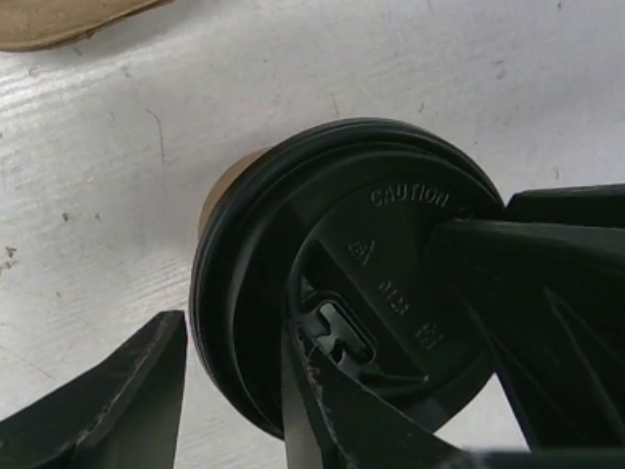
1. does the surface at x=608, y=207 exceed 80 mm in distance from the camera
yes
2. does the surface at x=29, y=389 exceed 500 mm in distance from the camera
no
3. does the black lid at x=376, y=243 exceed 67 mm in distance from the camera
yes
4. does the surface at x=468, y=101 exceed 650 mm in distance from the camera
no
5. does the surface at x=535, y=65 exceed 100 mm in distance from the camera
yes
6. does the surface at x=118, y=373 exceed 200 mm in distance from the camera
no
